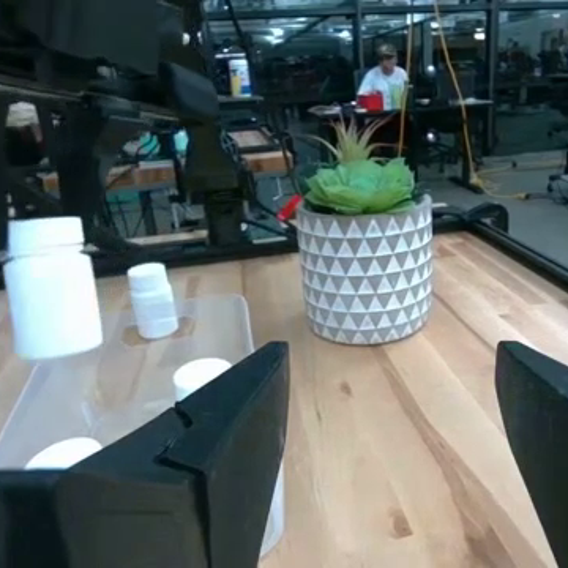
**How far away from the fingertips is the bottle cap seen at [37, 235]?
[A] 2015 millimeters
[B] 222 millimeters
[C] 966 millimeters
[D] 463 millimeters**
[B]

